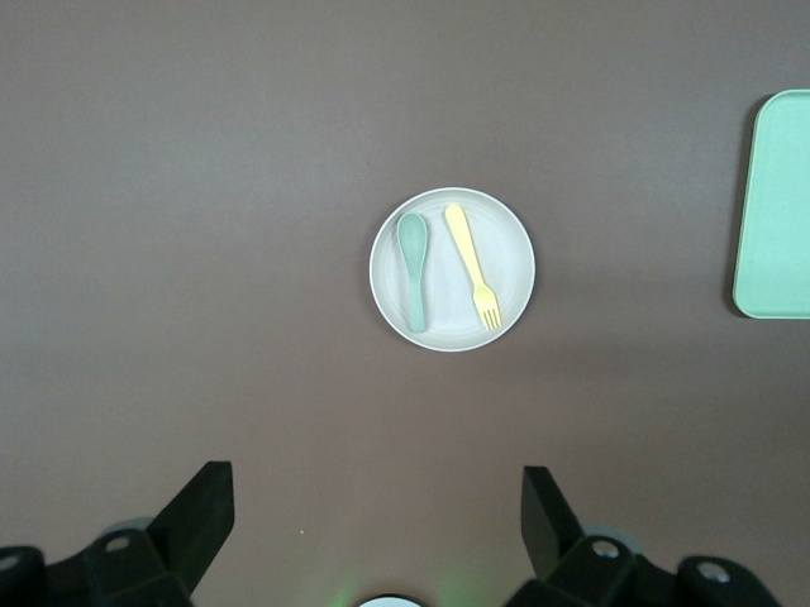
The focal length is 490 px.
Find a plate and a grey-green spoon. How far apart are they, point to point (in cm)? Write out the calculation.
Plate: pixel (457, 329), depth ≈ 62.7 cm
Grey-green spoon: pixel (411, 228), depth ≈ 59.6 cm
Difference in the image plane ≈ 13.7 cm
Depth difference = 62.7 - 59.6 = 3.1 cm
Total distance = √(difference in the image plane² + depth difference²) = √(13.7² + 3.1²) = 14.0 cm
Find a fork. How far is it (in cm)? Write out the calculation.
Pixel: (485, 300)
Edge pixels: (453, 205), (494, 327)
Span in the image = √((494 - 453)² + (327 - 205)²) = 129 px
Real span ≈ 16.0 cm
Distance from the camera = focal length · real span / span in the image = 490 · 16.0 / 129 = 60.8 cm
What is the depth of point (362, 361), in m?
0.646
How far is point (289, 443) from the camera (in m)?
0.670
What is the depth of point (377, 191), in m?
0.606
